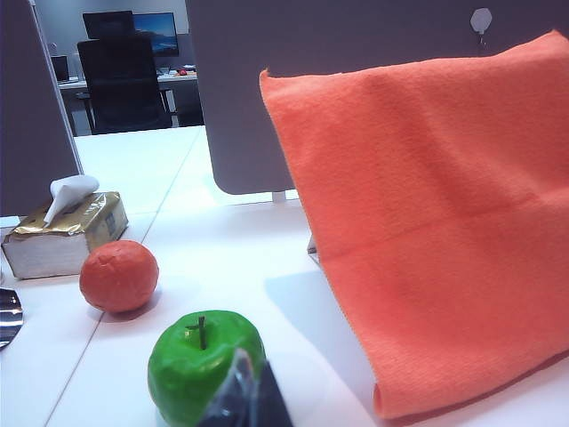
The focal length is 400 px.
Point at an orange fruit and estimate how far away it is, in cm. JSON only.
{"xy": [119, 277], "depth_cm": 38.5}
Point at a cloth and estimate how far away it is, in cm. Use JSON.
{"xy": [436, 222], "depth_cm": 30.3}
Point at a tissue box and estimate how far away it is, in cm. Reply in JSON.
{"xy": [67, 230], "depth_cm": 47.9}
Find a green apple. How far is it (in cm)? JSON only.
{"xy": [200, 359], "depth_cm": 25.8}
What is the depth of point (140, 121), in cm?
301.5
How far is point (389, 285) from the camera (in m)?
0.296
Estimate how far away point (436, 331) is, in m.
0.294
